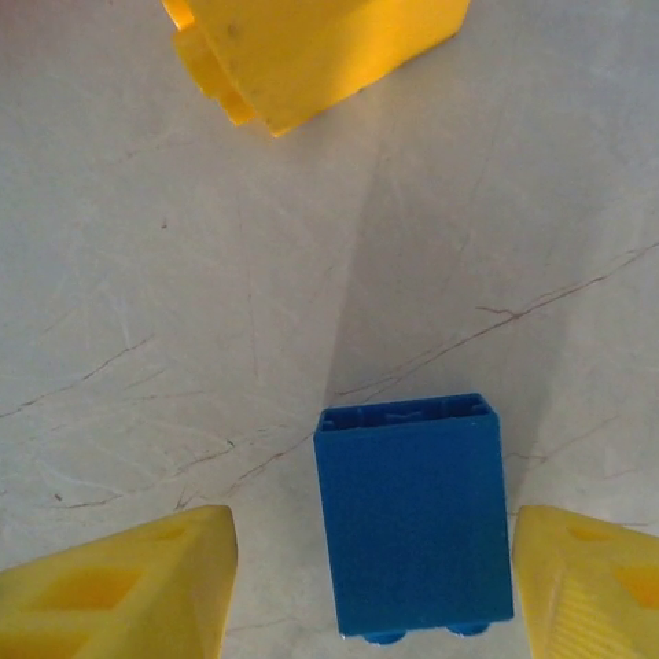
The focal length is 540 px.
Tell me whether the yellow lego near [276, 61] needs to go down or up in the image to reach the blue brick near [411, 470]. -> down
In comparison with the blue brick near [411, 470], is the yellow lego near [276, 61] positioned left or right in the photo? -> left
